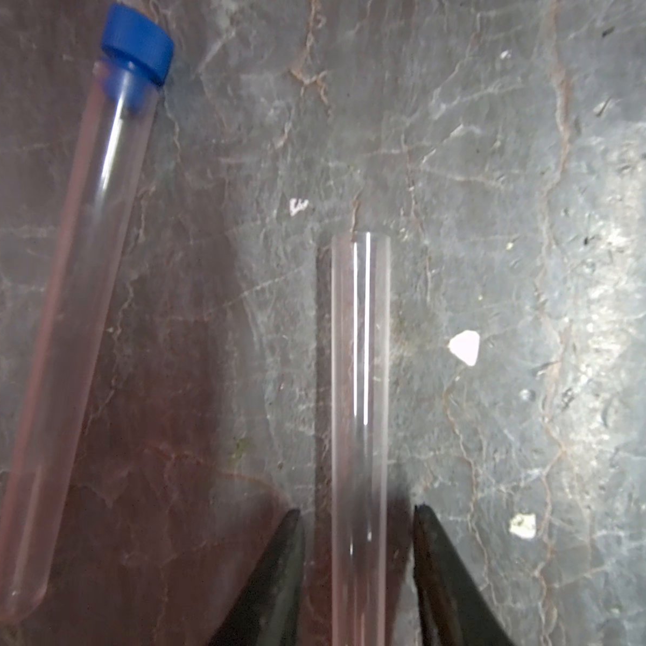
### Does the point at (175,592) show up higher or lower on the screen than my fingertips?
The point at (175,592) is lower in the shot.

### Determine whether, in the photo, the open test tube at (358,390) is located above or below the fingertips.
In the photo, the open test tube at (358,390) is above the fingertips.

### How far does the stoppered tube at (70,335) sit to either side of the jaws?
8.9 cm to the left to line up with the stoppered tube at (70,335).

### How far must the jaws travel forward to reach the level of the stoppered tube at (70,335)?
3.5 cm from the fingertips.

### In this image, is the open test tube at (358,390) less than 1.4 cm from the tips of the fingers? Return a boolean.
False

